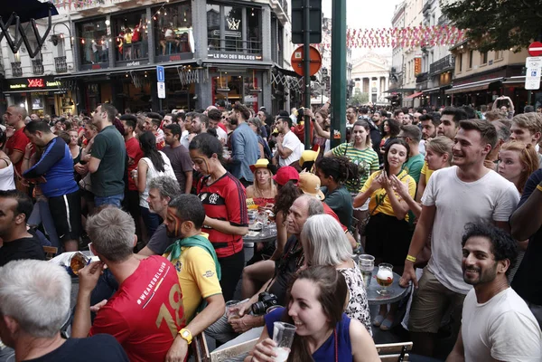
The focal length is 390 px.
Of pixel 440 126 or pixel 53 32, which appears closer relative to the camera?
pixel 440 126

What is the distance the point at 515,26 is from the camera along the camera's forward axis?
13945mm

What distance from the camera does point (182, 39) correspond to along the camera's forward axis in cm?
2084

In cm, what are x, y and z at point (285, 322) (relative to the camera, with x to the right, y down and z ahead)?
(7, 68, 187)

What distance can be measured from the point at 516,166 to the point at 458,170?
938 mm

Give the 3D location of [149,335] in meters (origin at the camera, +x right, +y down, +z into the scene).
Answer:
(-0.68, 0.86, 2.18)

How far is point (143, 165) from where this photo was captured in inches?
202

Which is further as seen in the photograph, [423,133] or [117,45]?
[117,45]

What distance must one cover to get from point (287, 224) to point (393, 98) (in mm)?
59868

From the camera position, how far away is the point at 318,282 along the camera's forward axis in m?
1.81

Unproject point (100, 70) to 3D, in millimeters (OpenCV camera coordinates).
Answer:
(-10108, -6569, 23266)

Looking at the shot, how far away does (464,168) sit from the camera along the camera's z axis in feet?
9.16

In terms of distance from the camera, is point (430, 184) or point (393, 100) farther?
point (393, 100)

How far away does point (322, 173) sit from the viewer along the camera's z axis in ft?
13.4

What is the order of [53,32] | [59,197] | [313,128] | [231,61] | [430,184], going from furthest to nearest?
[53,32] > [231,61] > [313,128] > [59,197] > [430,184]

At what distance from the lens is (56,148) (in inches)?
195

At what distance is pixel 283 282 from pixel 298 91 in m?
30.1

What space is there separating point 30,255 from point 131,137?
350 cm

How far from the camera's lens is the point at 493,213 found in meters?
2.71

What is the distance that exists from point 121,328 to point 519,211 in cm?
246

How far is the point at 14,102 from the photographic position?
1156 inches

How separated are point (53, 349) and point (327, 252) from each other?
4.83ft

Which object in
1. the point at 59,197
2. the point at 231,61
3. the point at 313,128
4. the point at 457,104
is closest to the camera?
the point at 59,197
